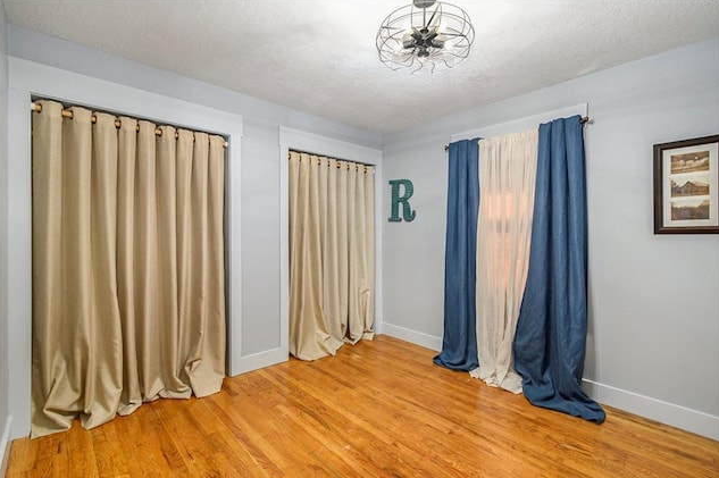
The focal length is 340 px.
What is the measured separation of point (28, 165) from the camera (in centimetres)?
210

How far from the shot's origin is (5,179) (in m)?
1.96

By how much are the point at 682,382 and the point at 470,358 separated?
1.48 metres

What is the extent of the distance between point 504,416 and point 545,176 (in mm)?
1872

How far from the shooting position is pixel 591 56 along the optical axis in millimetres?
2389

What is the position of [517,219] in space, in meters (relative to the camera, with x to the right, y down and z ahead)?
(1.39, -0.17, 2.98)

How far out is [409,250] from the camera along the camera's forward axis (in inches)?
160

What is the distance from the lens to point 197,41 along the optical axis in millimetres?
2243

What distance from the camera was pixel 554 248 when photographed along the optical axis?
270 centimetres

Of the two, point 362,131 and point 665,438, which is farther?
point 362,131

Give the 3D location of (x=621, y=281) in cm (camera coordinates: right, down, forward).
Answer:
(195, 31, 252)

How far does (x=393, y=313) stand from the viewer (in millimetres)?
4240

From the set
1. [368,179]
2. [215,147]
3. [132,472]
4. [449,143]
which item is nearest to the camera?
[132,472]

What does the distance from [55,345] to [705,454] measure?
4.11 metres

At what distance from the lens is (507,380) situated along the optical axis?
292cm

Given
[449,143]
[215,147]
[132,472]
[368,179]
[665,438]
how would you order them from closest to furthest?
[132,472], [665,438], [215,147], [449,143], [368,179]

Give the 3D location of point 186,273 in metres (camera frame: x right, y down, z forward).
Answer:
(-1.43, 0.28, 2.80)

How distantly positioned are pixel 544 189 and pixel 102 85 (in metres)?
3.41

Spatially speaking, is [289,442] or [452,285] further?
[452,285]

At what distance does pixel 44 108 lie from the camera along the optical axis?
2.19m

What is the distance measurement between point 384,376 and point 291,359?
3.29ft

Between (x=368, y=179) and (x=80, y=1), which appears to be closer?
(x=80, y=1)

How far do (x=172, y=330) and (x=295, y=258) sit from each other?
1.32 metres
